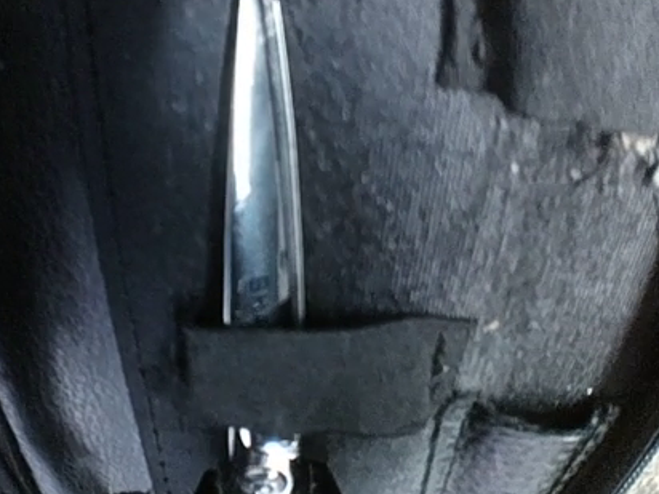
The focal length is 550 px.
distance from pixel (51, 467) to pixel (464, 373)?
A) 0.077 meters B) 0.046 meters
A
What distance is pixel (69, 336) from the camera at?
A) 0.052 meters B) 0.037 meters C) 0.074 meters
C
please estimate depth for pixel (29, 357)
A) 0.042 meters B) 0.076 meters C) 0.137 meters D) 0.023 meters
B
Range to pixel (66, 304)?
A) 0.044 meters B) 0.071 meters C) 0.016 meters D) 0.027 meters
B
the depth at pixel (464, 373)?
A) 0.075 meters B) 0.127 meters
A
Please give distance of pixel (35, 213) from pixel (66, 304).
0.015 meters
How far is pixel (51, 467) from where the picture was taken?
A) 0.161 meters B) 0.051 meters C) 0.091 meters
C
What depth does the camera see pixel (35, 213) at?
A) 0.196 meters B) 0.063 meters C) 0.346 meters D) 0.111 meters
B
